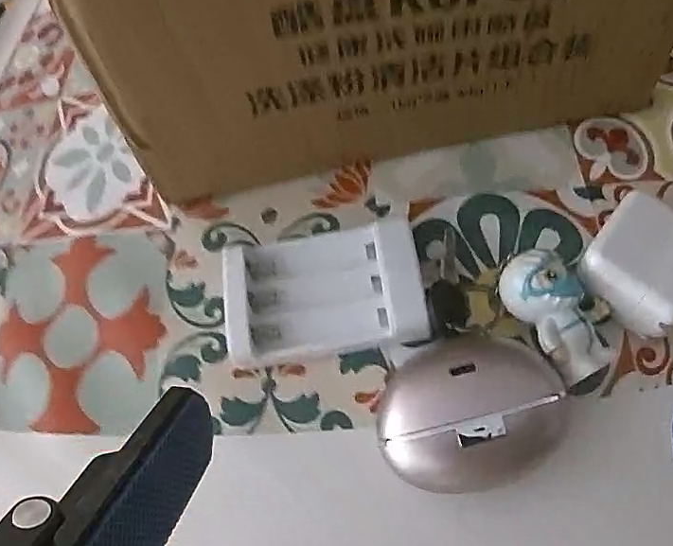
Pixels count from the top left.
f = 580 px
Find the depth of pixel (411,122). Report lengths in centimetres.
23 centimetres from the camera.
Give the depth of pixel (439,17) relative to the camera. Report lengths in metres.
Maybe 0.18 metres.
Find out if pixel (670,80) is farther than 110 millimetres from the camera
Yep
